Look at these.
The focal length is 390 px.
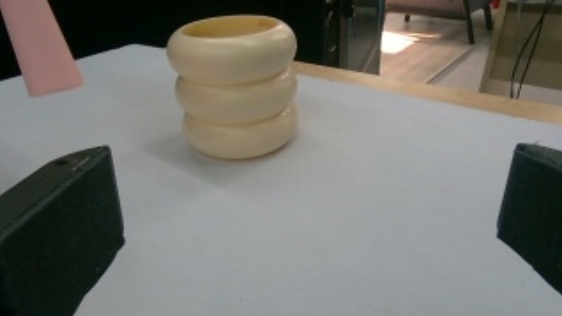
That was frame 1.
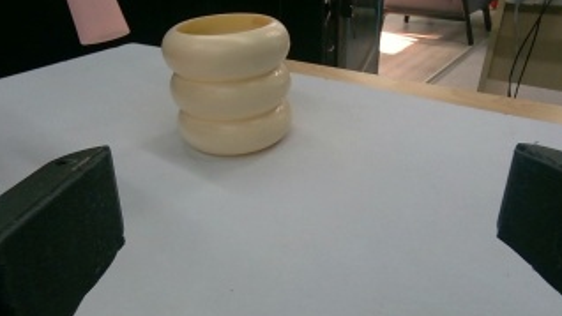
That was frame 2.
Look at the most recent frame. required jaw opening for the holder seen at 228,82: 9.6 cm
